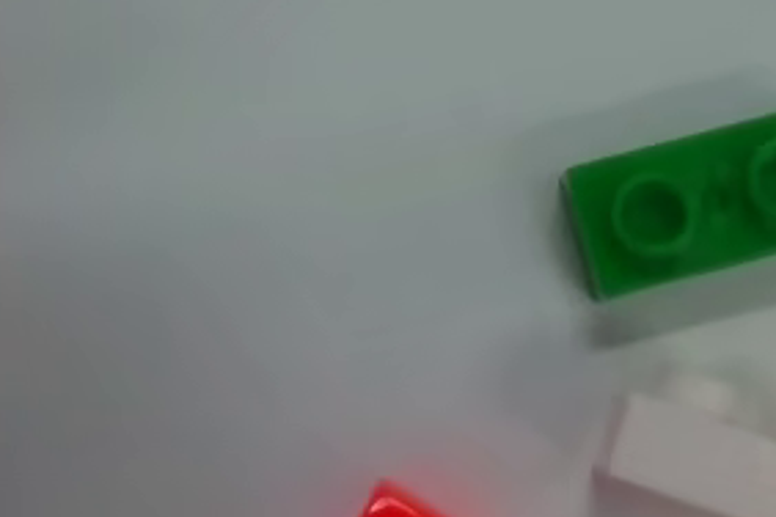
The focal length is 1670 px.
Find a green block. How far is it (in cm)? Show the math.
Pixel: (736, 196)
Edge pixels: (698, 137), (731, 264)
Apparent size = √((731 - 698)² + (264 - 137)²) = 131 px
Physical size ≈ 1.5 cm
Distance = focal length · physical size / apparent size = 1670 · 1.5 / 131 = 19.1 cm
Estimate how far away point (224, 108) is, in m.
0.206
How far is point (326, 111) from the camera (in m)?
0.206
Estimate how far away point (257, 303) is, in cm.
20.2
